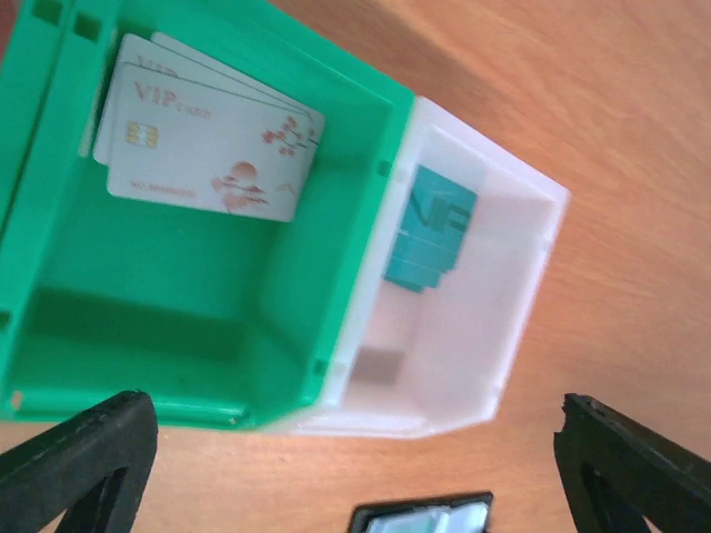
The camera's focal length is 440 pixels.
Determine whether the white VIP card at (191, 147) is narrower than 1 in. No
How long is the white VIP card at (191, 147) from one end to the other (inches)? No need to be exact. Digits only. 3
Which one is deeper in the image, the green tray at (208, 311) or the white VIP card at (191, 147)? green tray
